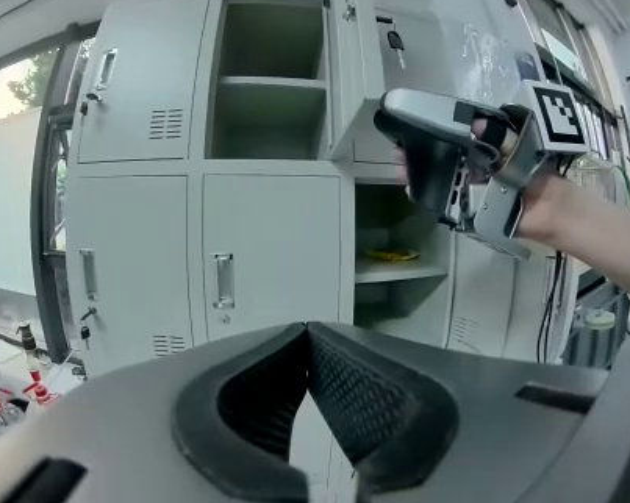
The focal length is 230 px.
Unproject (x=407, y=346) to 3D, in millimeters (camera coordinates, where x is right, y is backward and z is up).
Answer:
(36, -90, -38)

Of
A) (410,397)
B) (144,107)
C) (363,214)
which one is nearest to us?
(410,397)

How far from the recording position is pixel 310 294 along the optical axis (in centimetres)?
46.7

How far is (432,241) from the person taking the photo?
66.9 cm

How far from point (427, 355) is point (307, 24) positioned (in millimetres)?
700

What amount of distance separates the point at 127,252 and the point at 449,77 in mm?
846

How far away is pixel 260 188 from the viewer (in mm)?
419

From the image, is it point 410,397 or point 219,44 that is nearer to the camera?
point 410,397

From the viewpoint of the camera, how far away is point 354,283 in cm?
48.1

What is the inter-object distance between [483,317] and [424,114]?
486 millimetres

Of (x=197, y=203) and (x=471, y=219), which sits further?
(x=197, y=203)

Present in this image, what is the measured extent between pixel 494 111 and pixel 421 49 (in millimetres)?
489

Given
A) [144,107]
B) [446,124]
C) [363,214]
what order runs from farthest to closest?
1. [363,214]
2. [144,107]
3. [446,124]

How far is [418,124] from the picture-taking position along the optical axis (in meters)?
0.179

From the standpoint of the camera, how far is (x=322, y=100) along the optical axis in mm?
460

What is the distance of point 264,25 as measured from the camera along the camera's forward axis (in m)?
0.430

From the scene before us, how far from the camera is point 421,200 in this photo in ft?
0.779

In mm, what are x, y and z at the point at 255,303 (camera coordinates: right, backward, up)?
(-113, -449, -103)

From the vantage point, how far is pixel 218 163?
39.8cm

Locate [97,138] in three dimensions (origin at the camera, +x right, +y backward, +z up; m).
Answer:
(-0.450, -0.339, 0.217)

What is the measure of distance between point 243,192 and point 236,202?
0.021m

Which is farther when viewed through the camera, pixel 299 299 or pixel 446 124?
pixel 299 299

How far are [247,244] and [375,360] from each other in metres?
0.381
